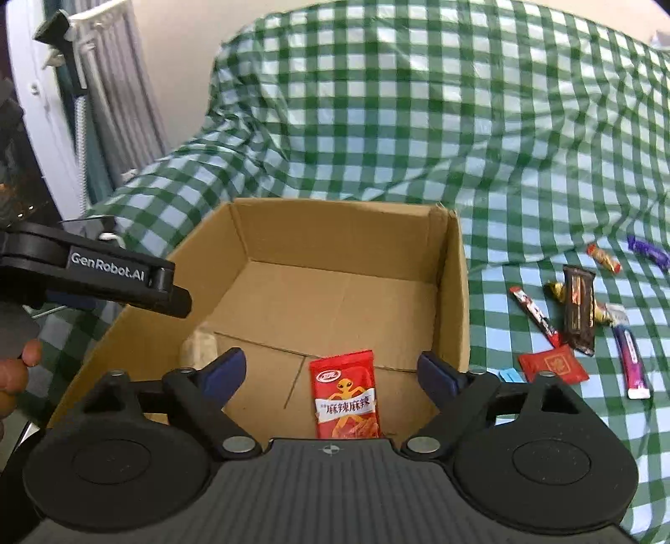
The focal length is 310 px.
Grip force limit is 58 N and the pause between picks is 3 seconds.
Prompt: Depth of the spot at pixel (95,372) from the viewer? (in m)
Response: 0.203 meters.

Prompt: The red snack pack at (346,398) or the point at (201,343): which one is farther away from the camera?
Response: The point at (201,343).

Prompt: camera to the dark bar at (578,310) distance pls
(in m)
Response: 0.299 meters.

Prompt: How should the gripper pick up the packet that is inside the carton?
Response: Grip it gently by its edges so the wrapper doesn't tear and the contents aren't crushed.

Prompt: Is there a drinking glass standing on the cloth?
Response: No, there isn't.

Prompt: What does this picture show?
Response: A robot gripper is held over an open cardboard box with a red snack packet inside, with several wrapped snacks lying beside it on a green and white checked cloth.

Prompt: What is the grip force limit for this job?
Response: 58 N

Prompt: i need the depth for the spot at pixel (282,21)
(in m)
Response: 0.483 meters.

